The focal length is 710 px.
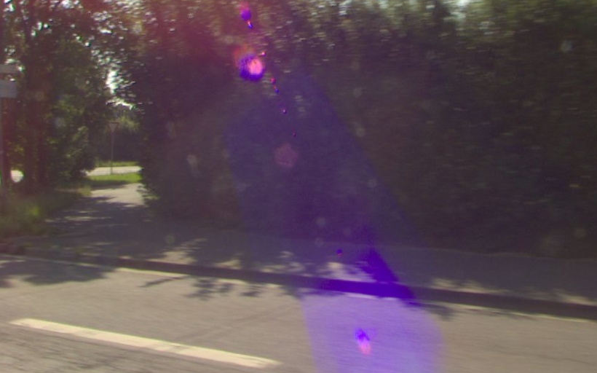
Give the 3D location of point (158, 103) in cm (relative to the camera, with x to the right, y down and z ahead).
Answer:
(-318, -183, 1615)

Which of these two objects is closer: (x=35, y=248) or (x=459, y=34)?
(x=459, y=34)

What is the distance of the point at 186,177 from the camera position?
14.3 metres

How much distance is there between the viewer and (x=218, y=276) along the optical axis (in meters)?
9.84

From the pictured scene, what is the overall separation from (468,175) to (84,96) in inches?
713

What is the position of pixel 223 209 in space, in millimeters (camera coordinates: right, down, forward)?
(-1475, 430, 14088)

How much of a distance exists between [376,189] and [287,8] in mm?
3216

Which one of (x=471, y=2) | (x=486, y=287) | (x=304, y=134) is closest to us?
(x=486, y=287)

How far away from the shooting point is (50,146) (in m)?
25.0

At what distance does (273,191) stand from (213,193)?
2.27 metres

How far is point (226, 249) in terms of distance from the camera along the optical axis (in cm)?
1126

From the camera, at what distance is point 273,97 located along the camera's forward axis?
1240cm

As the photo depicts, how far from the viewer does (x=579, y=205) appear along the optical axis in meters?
9.66

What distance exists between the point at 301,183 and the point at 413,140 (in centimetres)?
215

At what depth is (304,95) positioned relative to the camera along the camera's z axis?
40.6ft

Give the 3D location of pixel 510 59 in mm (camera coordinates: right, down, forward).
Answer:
(2985, -1725, 9995)

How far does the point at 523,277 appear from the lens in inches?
339

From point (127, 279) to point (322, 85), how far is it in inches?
176

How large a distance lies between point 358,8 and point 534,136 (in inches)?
138

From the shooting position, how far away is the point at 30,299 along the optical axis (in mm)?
8139

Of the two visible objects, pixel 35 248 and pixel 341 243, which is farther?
pixel 35 248

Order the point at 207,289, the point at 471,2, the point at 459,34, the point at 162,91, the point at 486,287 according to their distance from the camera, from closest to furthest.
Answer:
the point at 486,287 < the point at 207,289 < the point at 459,34 < the point at 471,2 < the point at 162,91

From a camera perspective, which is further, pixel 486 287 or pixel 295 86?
pixel 295 86
